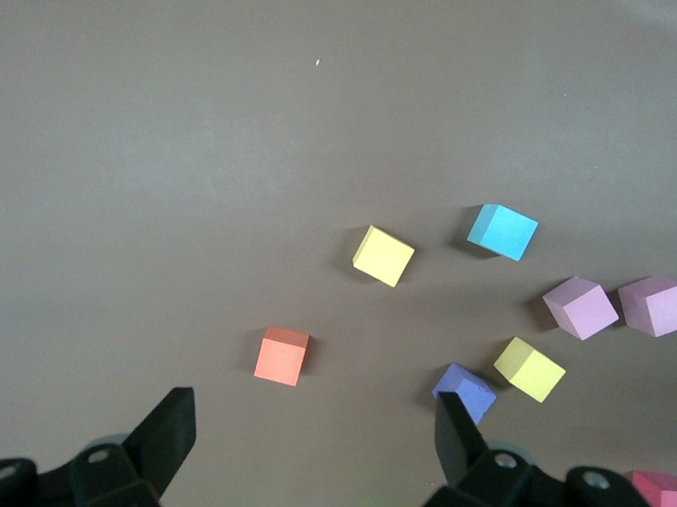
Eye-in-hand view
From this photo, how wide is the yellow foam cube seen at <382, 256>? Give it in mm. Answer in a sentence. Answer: Measured across, the yellow foam cube seen at <382, 256> comes to 67 millimeters.
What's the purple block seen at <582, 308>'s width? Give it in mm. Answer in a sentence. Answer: Edge to edge, the purple block seen at <582, 308> spans 79 millimeters.
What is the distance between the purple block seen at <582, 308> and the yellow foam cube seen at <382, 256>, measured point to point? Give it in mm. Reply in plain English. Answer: Straight-line distance, the purple block seen at <582, 308> to the yellow foam cube seen at <382, 256>: 291 millimeters.
